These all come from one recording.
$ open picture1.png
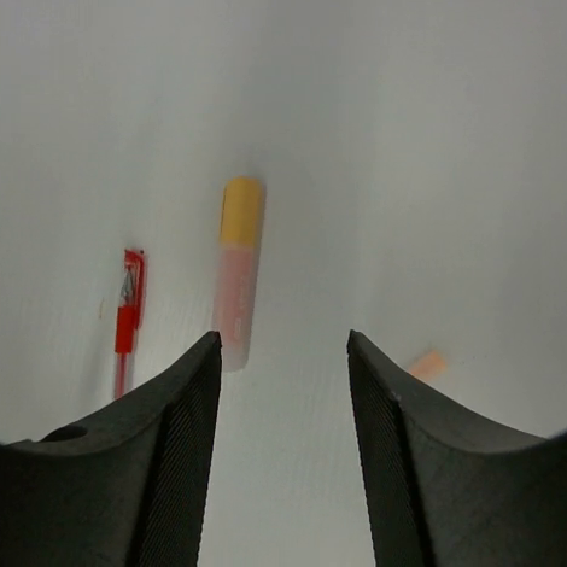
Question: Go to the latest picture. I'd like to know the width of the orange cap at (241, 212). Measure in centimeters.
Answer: 2cm

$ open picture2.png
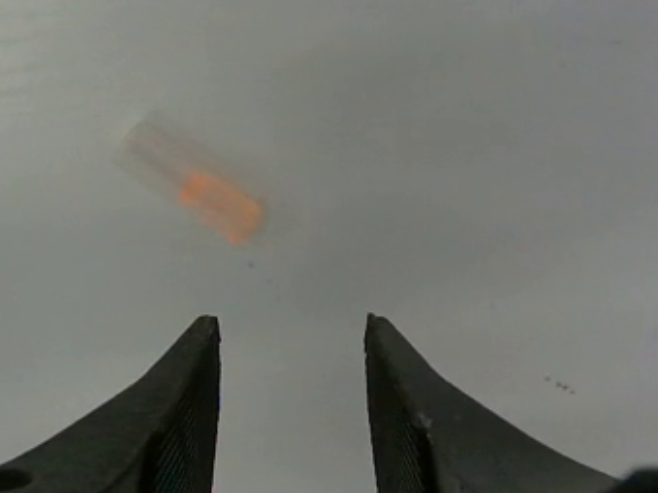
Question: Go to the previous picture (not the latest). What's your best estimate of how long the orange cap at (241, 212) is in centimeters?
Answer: 4cm

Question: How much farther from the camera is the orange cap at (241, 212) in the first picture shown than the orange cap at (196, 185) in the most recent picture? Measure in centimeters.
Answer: 9cm

